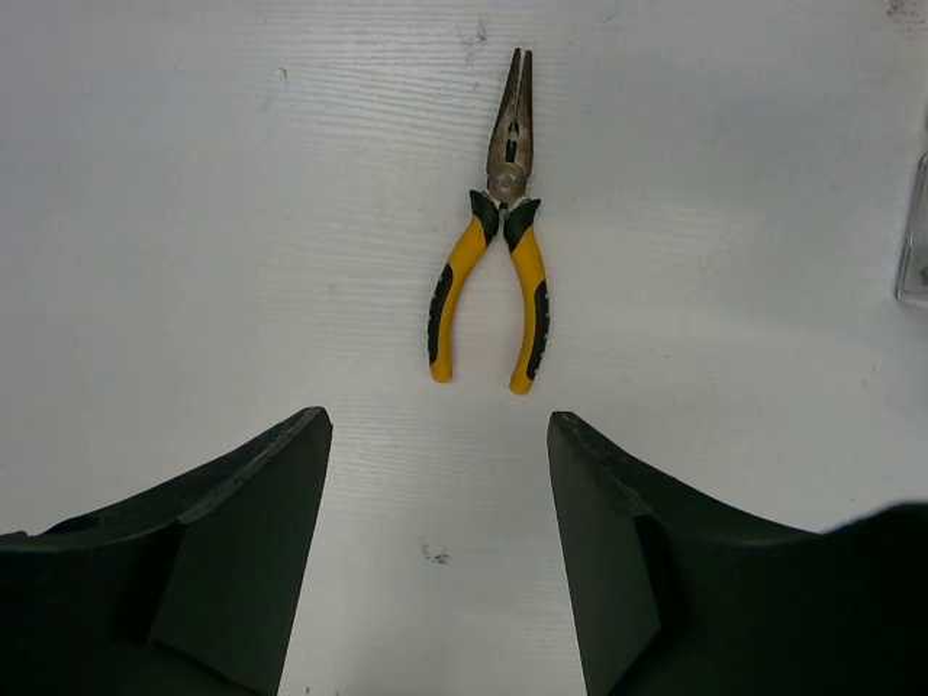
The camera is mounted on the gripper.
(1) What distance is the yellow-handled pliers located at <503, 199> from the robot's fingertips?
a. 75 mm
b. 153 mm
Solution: b
